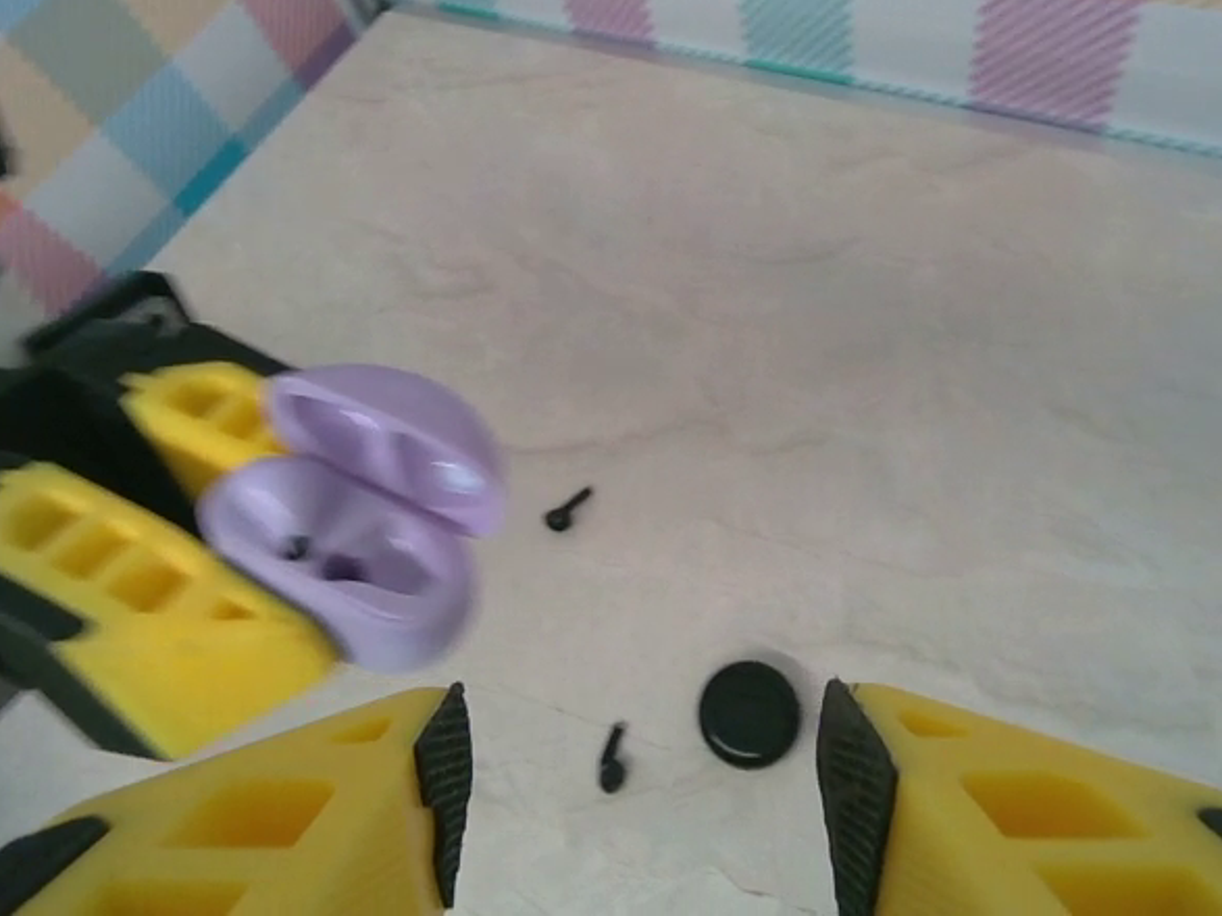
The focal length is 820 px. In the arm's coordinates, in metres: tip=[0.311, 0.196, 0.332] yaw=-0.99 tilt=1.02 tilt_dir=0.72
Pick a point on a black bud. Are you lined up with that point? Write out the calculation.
Black bud: at (563, 517)
Where the gripper would land if lowered vertically: (796, 866)
Error right in the image ≈ -0.112 m
Error up in the image ≈ 0.176 m
Image right, in the arm's axes = (cos(yaw), sin(yaw)) = (cos(-0.99), sin(-0.99)) = (0.549, -0.836)
Image up, in the arm's axes = (-sin(yaw), cos(yaw)) = (0.836, 0.549)
Move = error right × image right + error up × image up = -0.112 × (0.549, -0.836) + 0.176 × (0.836, 0.549) = (0.086, 0.190) m
New position = tip + move = (0.311, 0.196) + (0.086, 0.190) = (0.397, 0.386) m
Distance to move = √(0.086² + 0.190²) = 0.209 m
Lined up (within 0.02 m)? 0.209 ≥ 0.02, so no
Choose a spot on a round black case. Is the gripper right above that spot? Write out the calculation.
Round black case: at (748, 713)
Where the gripper would land if lowered vertically: (796, 866)
Error right in the image ≈ -0.015 m
Error up in the image ≈ 0.063 m
Image right, in the arm's axes = (cos(yaw), sin(yaw)) = (cos(-0.99), sin(-0.99)) = (0.549, -0.836)
Image up, in the arm's axes = (-sin(yaw), cos(yaw)) = (0.836, 0.549)
Move = error right × image right + error up × image up = -0.015 × (0.549, -0.836) + 0.063 × (0.836, 0.549) = (0.044, 0.047) m
New position = tip + move = (0.311, 0.196) + (0.044, 0.047) = (0.355, 0.243) m
Distance to move = √(0.044² + 0.047²) = 0.064 m
Lined up (within 0.02 m)? 0.064 ≥ 0.02, so no
